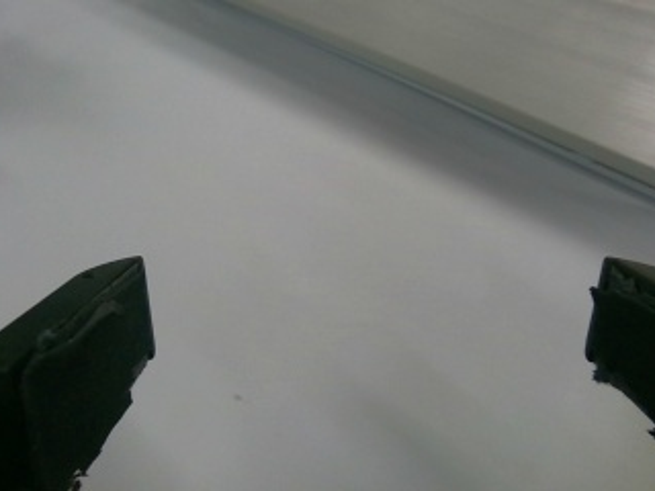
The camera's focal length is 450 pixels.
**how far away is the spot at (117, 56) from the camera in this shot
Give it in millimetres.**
303 mm

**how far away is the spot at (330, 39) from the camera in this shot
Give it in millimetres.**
279 mm

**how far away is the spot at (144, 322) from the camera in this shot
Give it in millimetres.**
84 mm

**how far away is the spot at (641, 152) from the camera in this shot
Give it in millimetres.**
206 mm

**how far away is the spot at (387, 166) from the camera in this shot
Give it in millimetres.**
231 mm

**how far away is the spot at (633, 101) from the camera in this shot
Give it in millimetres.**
227 mm

